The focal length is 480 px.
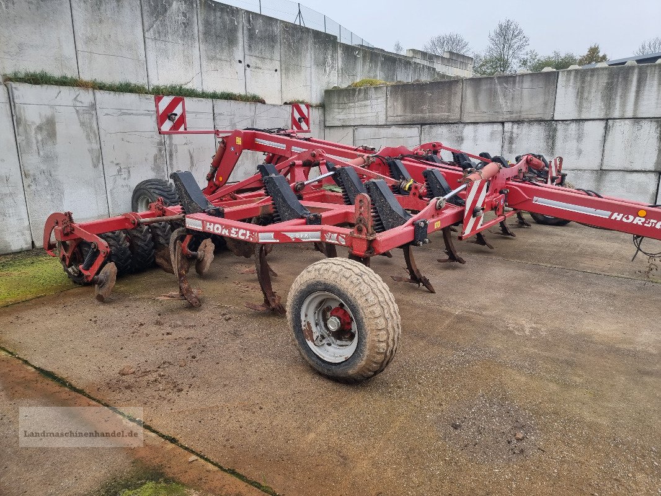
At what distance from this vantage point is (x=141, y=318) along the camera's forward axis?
163 inches

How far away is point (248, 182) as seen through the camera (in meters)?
5.75

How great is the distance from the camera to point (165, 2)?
804cm

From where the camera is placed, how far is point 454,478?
2221 millimetres

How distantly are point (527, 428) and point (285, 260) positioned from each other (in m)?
3.85

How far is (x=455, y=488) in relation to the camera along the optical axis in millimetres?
2154

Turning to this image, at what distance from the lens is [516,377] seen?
313cm

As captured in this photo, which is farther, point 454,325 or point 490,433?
point 454,325

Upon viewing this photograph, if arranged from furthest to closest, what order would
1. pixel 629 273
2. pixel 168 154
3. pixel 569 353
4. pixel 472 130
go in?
pixel 472 130 > pixel 168 154 > pixel 629 273 > pixel 569 353

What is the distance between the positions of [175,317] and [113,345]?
652 millimetres

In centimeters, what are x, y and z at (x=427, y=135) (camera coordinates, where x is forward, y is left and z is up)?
(1038, -211, 245)

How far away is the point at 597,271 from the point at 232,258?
436 cm

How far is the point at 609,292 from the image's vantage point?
15.6 feet

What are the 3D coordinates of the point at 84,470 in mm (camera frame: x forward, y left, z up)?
(2281, 1177, -1062)

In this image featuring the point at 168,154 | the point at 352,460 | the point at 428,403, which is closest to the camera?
the point at 352,460

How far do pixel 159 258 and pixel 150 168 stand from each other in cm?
295

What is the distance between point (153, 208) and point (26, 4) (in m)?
3.55

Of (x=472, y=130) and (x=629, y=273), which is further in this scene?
(x=472, y=130)

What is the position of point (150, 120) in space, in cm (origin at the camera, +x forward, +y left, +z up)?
(773, 292, 206)

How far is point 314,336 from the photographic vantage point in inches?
121

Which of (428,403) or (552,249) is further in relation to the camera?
(552,249)

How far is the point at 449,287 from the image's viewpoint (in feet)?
16.2

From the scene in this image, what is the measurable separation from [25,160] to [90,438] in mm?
5034
